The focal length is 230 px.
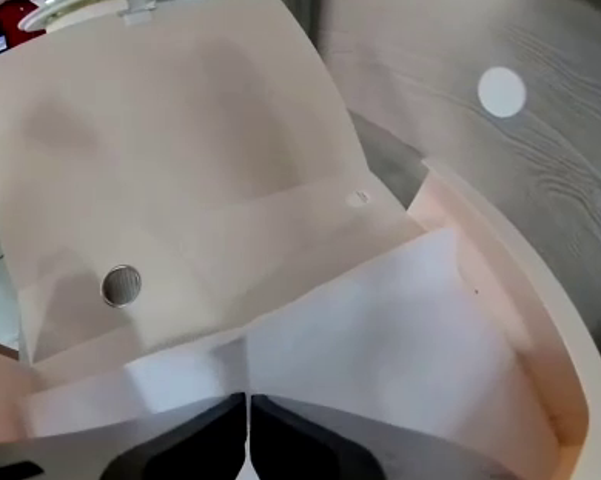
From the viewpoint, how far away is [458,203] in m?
0.17

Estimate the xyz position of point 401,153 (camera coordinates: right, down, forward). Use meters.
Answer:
(0.139, -0.119, 0.318)

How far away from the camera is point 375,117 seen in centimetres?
34.7

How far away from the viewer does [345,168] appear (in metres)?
0.24

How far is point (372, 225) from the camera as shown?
0.21 metres

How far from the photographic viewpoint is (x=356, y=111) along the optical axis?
37.0 centimetres

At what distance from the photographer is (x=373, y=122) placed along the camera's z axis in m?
0.35

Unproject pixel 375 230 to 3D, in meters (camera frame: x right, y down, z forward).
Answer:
(0.064, -0.009, 0.205)

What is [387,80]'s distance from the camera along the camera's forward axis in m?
0.30

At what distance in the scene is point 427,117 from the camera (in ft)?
0.92

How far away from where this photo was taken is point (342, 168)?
0.789ft

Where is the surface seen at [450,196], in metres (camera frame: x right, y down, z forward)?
(0.117, -0.036, 0.177)
